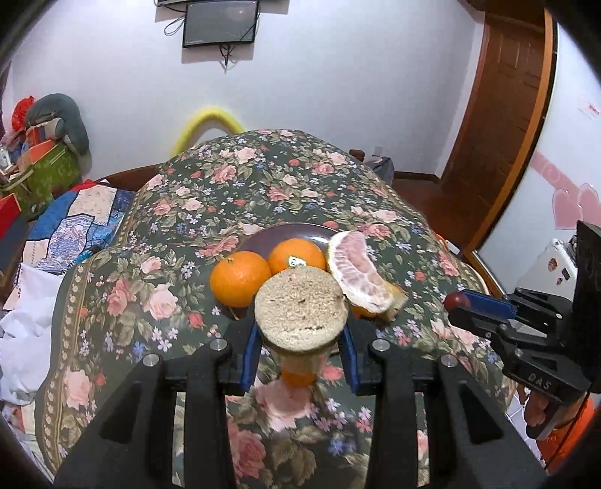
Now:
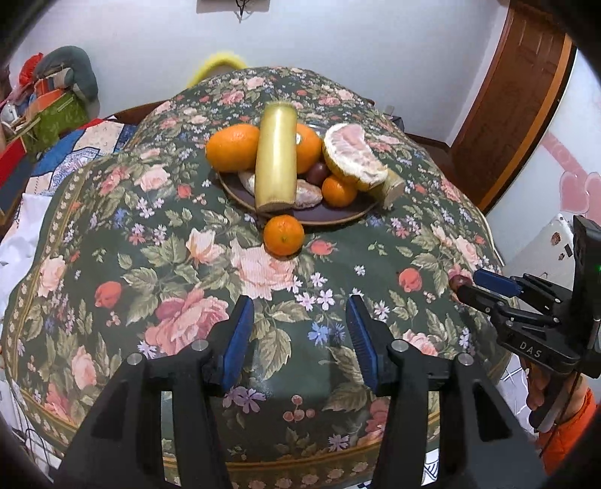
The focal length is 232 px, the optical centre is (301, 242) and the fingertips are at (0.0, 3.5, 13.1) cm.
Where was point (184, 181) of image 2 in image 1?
[194, 307]
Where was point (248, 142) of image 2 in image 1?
[253, 285]
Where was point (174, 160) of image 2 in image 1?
[177, 276]
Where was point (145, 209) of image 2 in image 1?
[162, 340]
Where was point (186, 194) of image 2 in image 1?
[198, 323]
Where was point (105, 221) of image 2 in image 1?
[124, 351]
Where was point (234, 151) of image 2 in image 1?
[239, 293]
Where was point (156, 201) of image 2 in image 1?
[170, 331]
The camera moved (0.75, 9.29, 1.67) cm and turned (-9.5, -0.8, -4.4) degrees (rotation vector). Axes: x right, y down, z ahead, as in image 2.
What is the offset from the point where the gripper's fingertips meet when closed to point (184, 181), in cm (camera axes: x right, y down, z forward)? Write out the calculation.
In image 1: (194, 307)
Lens distortion: too large to triangulate
Depth ≈ 22.7 cm
Right of the camera ≈ -12.9 cm
Down from the camera ≈ -6.8 cm
Offset = (right, down, depth) − fingertips = (-12.9, -6.8, 22.7) − (0.0, 3.5, 13.1) = (-12.9, -10.3, 9.6) cm
Would closing now pinch that exact spot? no
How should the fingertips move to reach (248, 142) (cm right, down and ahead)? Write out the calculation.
In image 1: (253, 285)
Lens distortion: too large to triangulate
Depth ≈ 19.9 cm
Right of the camera ≈ -4.9 cm
Down from the camera ≈ -9.4 cm
Offset = (right, down, depth) − fingertips = (-4.9, -9.4, 19.9) − (0.0, 3.5, 13.1) = (-4.9, -12.9, 6.8) cm
Would closing now pinch that exact spot? no
